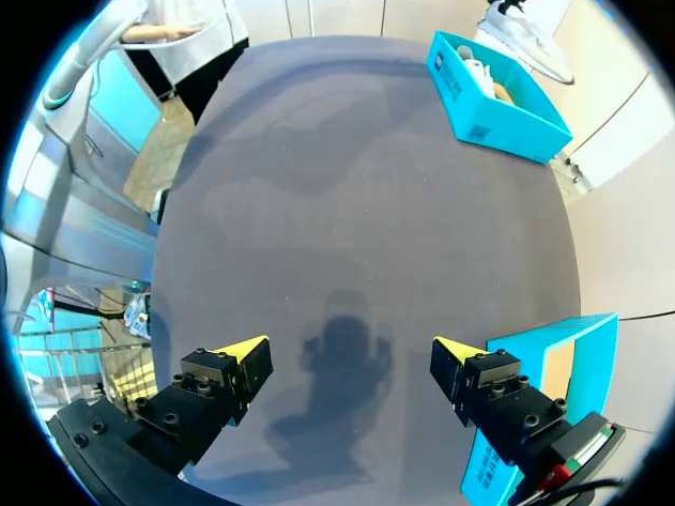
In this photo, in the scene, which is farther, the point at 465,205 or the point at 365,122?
the point at 365,122

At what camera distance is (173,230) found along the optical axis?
1.234ft

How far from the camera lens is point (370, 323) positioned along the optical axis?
320 mm

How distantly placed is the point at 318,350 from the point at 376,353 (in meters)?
0.087

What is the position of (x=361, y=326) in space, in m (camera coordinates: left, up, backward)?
(-0.034, -0.109, -0.320)

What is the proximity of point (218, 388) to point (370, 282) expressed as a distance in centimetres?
29.1

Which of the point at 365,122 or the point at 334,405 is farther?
the point at 365,122

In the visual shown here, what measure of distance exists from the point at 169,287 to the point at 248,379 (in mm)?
398

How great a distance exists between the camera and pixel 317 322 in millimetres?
324

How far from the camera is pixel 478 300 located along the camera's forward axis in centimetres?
31.7

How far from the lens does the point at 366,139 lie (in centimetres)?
40.0

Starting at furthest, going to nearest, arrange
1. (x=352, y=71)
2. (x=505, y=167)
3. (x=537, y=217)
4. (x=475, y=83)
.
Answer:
(x=352, y=71) > (x=505, y=167) > (x=537, y=217) > (x=475, y=83)

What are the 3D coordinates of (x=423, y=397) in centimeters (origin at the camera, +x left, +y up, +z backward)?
(-13.3, -23.0, -28.6)

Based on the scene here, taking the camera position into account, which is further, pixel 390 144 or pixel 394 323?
pixel 390 144

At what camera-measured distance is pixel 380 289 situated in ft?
1.089

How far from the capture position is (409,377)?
0.296m

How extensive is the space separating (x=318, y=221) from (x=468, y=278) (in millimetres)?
266

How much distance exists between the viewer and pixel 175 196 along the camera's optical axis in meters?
0.396

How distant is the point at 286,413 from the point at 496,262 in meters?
0.445

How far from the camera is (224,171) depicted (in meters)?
0.400

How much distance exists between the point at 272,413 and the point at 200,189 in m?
0.442

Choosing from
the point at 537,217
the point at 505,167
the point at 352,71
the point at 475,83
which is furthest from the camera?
the point at 352,71

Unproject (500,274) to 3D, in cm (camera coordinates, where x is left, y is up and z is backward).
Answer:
(-28.9, -3.7, -32.5)
